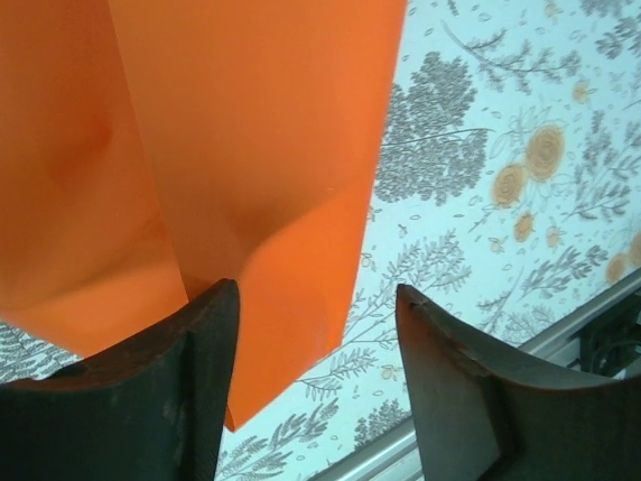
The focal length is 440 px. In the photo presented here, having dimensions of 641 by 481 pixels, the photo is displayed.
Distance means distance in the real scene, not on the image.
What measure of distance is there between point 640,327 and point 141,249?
0.449 metres

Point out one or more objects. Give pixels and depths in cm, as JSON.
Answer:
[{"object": "paper", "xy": [239, 111], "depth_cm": 15.7}]

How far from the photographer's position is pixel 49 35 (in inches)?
6.21

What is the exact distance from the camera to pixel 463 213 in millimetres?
292

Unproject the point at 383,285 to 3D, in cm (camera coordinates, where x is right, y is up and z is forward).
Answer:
(3.9, -2.8, 27.4)

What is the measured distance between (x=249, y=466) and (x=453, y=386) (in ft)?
0.703

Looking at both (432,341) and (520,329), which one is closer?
(432,341)

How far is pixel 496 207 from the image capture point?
1.004 ft

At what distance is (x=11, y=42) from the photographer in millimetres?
154

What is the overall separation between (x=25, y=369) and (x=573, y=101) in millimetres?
373

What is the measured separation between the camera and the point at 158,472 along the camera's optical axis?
76 mm

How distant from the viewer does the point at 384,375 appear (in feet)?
0.960

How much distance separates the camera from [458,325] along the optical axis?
4.00 inches

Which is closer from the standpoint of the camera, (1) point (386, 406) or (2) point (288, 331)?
(2) point (288, 331)

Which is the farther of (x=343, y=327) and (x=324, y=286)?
(x=343, y=327)

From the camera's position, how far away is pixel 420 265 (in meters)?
0.284

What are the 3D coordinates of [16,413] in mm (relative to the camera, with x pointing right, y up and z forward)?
(-32, -18, 45)

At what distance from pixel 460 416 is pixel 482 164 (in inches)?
9.38
